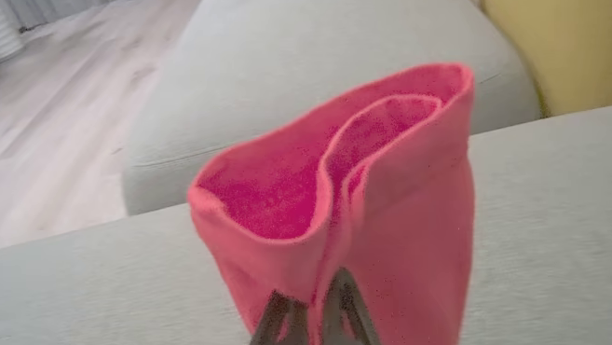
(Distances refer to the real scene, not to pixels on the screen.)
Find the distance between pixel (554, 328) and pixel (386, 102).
173mm
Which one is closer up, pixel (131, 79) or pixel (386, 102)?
Pixel (386, 102)
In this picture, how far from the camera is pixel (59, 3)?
3681mm
